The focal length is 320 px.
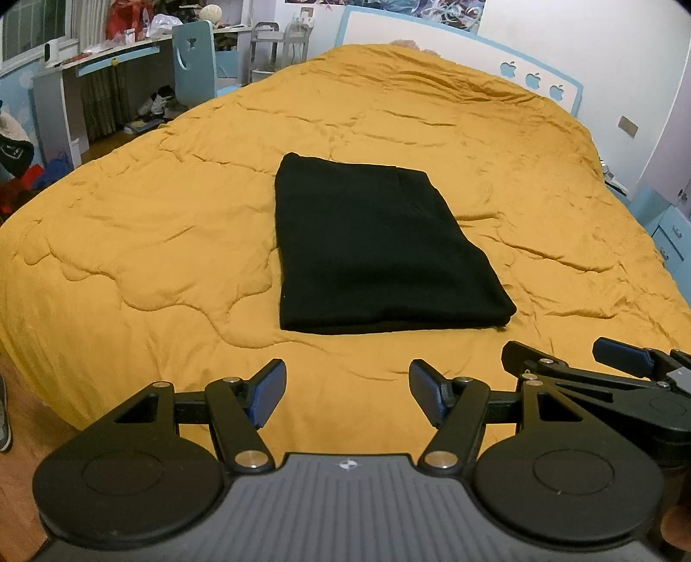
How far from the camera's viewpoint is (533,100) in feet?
4.769

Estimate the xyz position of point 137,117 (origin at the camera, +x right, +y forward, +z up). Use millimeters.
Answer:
(-1717, 1991, 1410)

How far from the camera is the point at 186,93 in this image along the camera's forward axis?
1.210 metres

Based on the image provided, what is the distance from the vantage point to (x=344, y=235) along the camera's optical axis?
0.425 meters

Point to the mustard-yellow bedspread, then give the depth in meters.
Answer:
[173,242], 0.378 meters

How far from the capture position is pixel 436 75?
1422 mm

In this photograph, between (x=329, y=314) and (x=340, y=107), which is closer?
(x=329, y=314)

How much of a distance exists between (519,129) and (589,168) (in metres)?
0.430

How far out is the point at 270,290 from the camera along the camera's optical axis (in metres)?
0.366

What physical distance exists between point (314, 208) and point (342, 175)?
123 mm

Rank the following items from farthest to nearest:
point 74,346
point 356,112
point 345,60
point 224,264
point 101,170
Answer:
point 345,60 → point 356,112 → point 101,170 → point 224,264 → point 74,346

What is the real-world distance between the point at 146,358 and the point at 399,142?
0.797m

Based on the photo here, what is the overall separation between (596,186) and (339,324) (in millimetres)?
1389

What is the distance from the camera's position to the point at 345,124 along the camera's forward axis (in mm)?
835

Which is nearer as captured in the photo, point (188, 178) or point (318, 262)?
point (318, 262)

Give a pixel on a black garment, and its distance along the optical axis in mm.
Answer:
(376, 251), 408 mm

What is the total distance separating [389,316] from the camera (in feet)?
1.182

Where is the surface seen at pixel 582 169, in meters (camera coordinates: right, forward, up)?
(1.160, 1.181, 0.581)

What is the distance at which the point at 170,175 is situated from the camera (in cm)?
49.7
